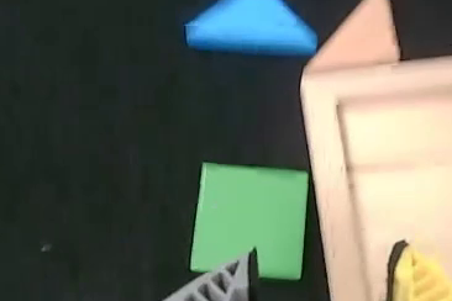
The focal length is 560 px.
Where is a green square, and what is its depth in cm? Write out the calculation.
Location: (250, 218)
Endpoints: (195, 216), (305, 226)
Apparent size = √((305 - 195)² + (226 - 216)²) = 110 px
Physical size ≈ 3.5 cm
Distance = focal length × physical size / apparent size = 560 × 3.5 / 110 = 17.8 cm
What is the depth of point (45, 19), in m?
0.20
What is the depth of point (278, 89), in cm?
19.9
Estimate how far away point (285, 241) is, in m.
0.18
